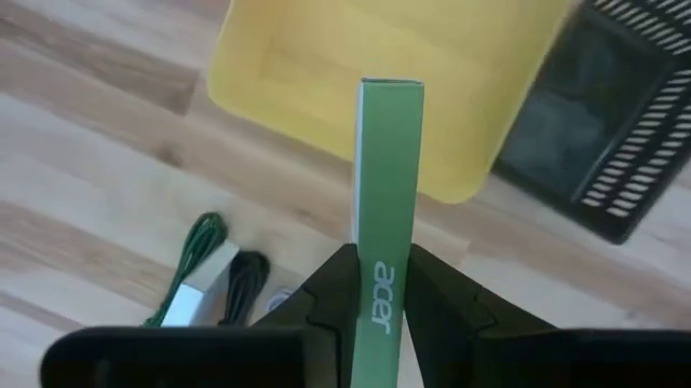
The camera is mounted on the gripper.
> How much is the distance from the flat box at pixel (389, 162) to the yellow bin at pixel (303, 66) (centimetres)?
21.8
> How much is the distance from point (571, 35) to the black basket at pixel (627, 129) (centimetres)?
8.5
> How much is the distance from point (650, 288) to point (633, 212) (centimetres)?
11.0
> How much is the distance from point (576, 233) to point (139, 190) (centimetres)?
37.7
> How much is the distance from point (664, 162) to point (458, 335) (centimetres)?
26.8
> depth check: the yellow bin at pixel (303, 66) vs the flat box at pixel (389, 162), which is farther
yellow bin
